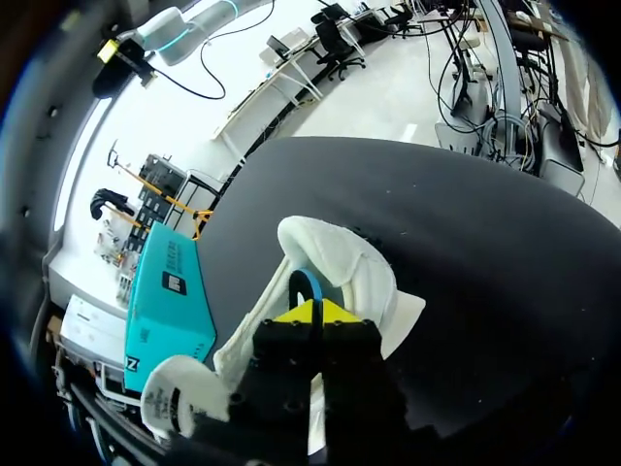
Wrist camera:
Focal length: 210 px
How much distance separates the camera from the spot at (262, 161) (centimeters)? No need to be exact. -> 50cm
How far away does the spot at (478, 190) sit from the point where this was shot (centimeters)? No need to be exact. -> 15cm
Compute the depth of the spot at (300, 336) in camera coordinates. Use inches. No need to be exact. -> 3in
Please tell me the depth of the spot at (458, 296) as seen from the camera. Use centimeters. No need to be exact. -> 13cm
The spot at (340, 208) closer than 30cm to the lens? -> yep
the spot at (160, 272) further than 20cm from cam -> yep
